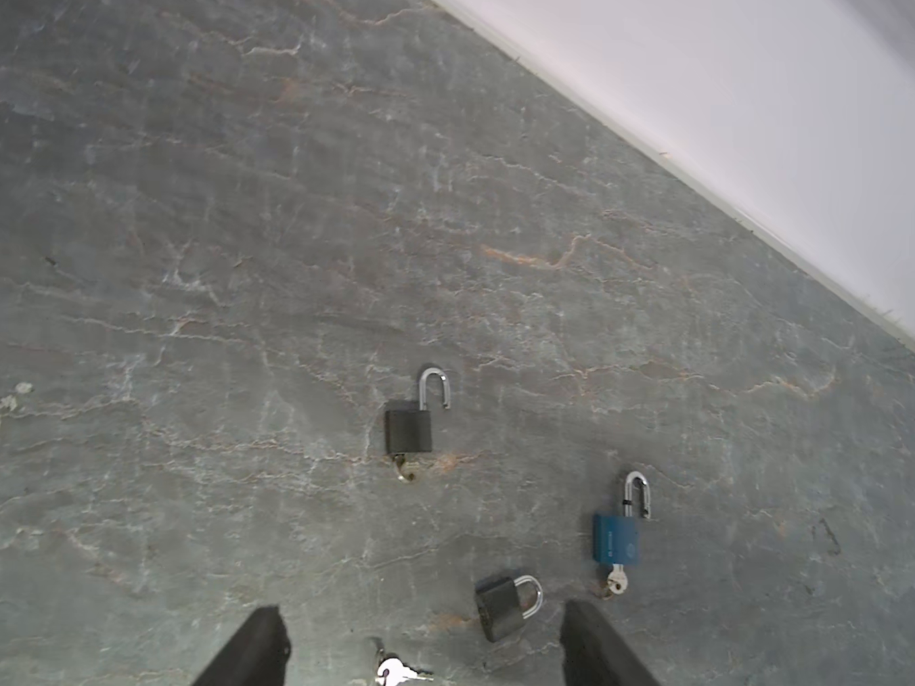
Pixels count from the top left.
If a loop walks image rows from top to bottom, which of the key at (x=393, y=672) or the blue padlock at (x=617, y=537) does it hit first? Answer: the blue padlock
Two claims: the blue padlock at (x=617, y=537) is to the left of the key at (x=393, y=672), or the blue padlock at (x=617, y=537) is to the right of the key at (x=393, y=672), from the camera's view. Which direction appears in the true claim: right or left? Answer: right
If this photo were turned upside down, which would then appear lower in it: the blue padlock at (x=617, y=537) or the key at (x=393, y=672)? Answer: the blue padlock
Numbering them 1 and 2 from the left in this photo, which gets number 1, the key at (x=393, y=672) or the blue padlock at (x=617, y=537)? Answer: the key
